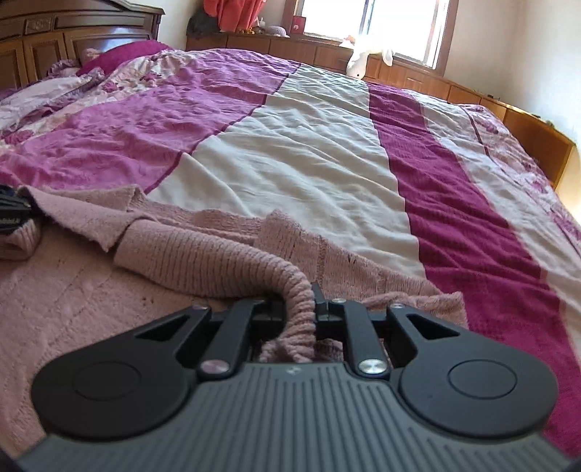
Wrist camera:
Does the photo show a sleeve? Answer yes or no.
Answer:
yes
From the camera, how far is the spot at pixel (163, 336)? Use a full sentence.
Answer:
The distance between the lens and the spot at pixel (163, 336) is 7.1 centimetres.
